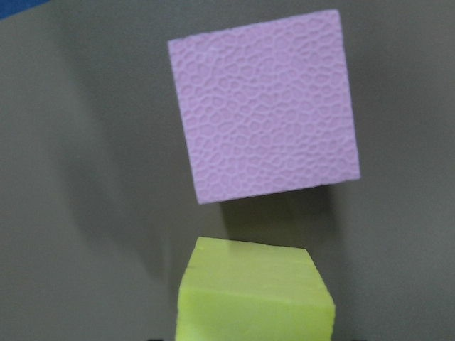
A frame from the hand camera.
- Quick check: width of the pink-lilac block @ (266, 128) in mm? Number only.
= 61
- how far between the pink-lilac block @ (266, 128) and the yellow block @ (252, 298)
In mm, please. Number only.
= 66
